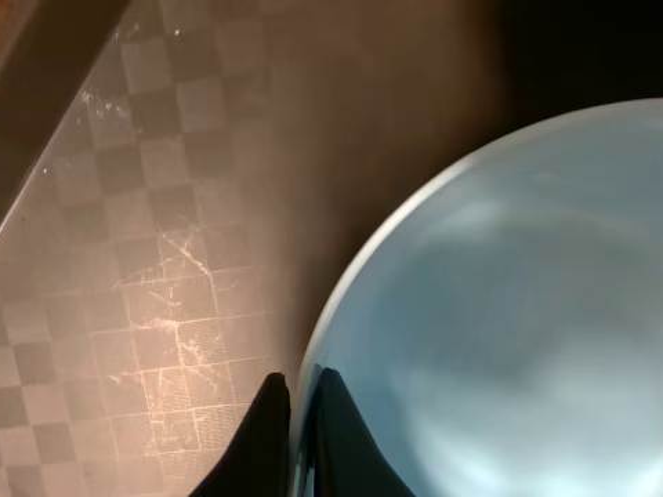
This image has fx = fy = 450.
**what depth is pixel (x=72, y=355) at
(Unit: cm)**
Approx. 12.1 centimetres.

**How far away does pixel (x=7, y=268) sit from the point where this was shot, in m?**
Approx. 0.118 metres.

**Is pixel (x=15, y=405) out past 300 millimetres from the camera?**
Nope.

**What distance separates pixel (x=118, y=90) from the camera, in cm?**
Approx. 11.1 centimetres.

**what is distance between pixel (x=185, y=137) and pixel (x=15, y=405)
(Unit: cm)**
Approx. 9.4 centimetres.

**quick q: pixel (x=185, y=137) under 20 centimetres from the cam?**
Yep.

